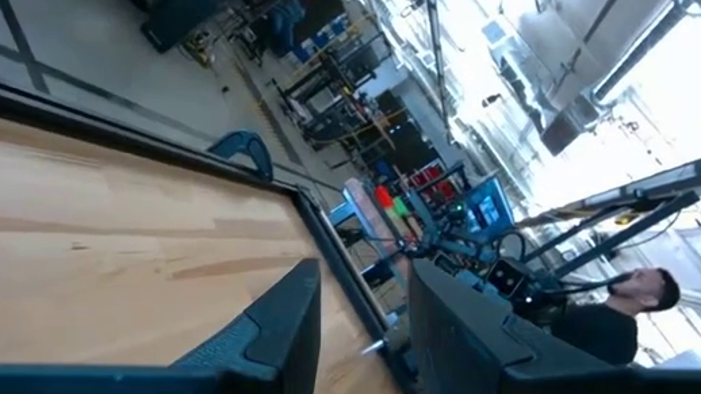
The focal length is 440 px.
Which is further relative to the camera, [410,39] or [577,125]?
[410,39]

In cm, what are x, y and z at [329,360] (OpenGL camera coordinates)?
(-2.7, -20.8, -55.2)

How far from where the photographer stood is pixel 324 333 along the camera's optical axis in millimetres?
586

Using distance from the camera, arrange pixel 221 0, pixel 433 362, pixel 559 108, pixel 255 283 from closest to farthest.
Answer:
pixel 433 362 < pixel 255 283 < pixel 221 0 < pixel 559 108

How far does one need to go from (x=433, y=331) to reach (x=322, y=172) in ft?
15.91

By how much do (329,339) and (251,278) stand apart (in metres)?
0.16

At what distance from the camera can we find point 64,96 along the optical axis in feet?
6.19

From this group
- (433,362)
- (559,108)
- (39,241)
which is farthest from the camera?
(559,108)

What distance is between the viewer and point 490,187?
3.13m

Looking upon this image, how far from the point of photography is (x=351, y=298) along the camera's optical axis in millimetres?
782

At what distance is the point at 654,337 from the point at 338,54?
4.38 m

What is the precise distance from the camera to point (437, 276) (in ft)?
0.30

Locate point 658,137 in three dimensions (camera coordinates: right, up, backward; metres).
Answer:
(2.475, 0.478, -3.637)

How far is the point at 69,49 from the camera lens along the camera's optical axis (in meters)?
2.16

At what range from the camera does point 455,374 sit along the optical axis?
7.5 cm

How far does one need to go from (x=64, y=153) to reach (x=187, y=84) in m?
3.34

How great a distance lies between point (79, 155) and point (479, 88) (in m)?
4.93

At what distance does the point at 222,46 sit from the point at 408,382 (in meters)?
4.82

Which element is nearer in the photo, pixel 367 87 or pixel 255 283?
pixel 255 283

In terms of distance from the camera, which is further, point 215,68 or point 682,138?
point 215,68

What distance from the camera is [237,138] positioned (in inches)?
27.10

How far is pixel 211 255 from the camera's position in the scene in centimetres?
44.8

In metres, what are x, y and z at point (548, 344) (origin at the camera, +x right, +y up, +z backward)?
(0.029, -0.022, -0.065)
